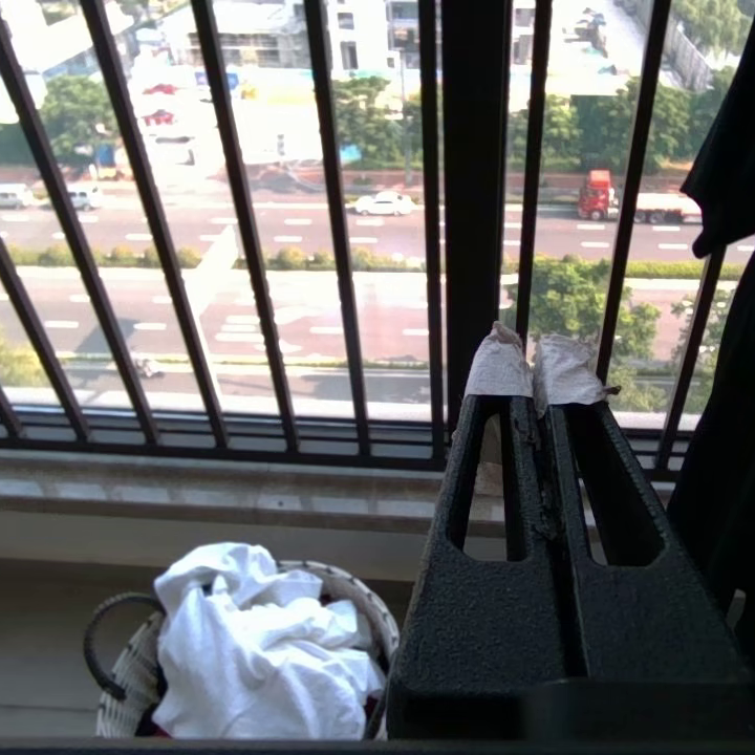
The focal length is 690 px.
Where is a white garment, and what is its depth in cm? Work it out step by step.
Position in the image: (275, 677)
Endpoints: (160, 640), (371, 642)
Size in pixels = sqrt((371 - 160)**2 + (642 - 640)**2) = 211 px
Actual size ~ 27.8 cm
Depth = focal length * actual size / size in pixels = 690 * 27.8 / 211 = 90.9 cm
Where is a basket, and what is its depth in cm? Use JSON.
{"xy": [135, 683], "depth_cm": 93.3}
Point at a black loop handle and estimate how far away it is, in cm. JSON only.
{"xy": [149, 601], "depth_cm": 95.6}
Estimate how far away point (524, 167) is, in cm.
89.8
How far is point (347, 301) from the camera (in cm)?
102.1
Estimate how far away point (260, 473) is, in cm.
125.7
